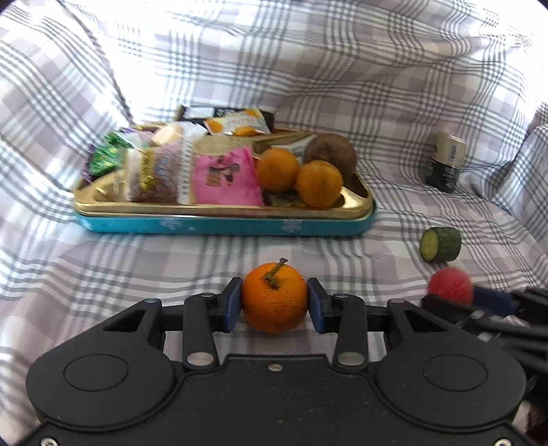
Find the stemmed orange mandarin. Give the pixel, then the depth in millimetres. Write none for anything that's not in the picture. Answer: (274, 296), 127mm
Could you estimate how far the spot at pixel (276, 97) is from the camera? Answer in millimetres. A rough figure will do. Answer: Roughly 344mm from the viewpoint.
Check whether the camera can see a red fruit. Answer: yes
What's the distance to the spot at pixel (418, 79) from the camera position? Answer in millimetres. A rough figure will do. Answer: The spot at pixel (418, 79) sits about 309mm away.
